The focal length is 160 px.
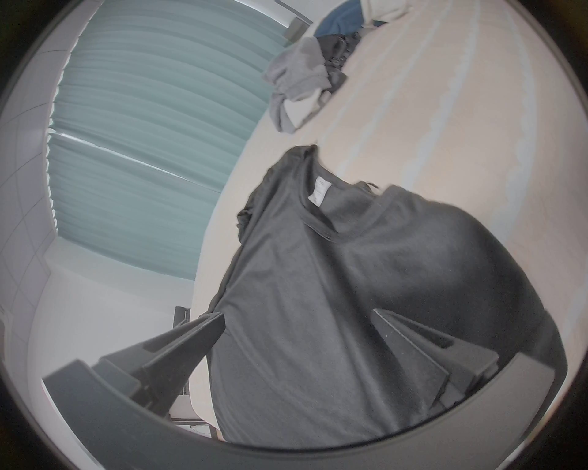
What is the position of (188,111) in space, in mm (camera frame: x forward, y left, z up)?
(965, 888, 1046)

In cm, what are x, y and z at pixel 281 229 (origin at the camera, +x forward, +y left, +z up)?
(22.5, 1.7, 0.8)

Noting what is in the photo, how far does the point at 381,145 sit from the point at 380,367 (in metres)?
0.18

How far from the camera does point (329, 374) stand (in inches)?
4.00

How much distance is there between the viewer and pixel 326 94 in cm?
23.3

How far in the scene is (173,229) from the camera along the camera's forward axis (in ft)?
5.31

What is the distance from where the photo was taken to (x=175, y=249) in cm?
179.7

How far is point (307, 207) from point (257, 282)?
13.8 cm

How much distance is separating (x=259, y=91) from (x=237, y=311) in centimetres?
158.4

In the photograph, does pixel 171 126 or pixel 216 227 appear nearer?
pixel 216 227

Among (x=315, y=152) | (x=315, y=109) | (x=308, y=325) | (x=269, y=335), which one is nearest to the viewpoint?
(x=308, y=325)

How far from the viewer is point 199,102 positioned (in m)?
0.95

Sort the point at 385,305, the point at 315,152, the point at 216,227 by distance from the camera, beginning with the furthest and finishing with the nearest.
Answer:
the point at 216,227 > the point at 315,152 > the point at 385,305

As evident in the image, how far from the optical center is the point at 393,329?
0.06m

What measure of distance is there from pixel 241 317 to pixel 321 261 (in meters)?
0.20

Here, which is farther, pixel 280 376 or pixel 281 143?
pixel 281 143

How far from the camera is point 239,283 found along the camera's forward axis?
293mm

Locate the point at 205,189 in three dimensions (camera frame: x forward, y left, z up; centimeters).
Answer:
(146.5, 90.6, 46.8)

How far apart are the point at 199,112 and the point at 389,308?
1.66m

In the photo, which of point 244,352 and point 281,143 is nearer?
point 244,352

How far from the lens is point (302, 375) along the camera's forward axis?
4.73 inches

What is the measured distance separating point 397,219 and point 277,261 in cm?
15.2

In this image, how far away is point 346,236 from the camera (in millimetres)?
133
